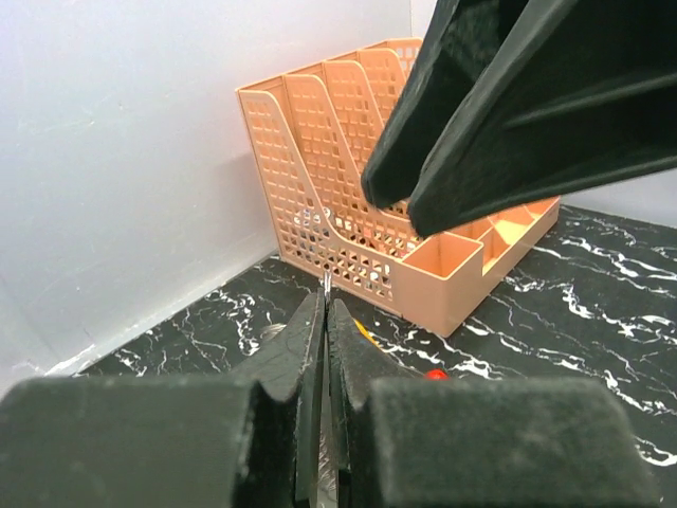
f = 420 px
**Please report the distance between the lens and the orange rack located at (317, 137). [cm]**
~60.7 centimetres.

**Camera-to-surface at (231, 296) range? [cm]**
~63.4 centimetres.

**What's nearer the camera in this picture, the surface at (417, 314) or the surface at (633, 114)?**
The surface at (633, 114).

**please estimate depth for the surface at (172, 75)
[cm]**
~55.5 centimetres.

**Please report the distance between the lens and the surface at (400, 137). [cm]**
~13.7 centimetres.

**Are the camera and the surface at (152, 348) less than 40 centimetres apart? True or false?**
False.

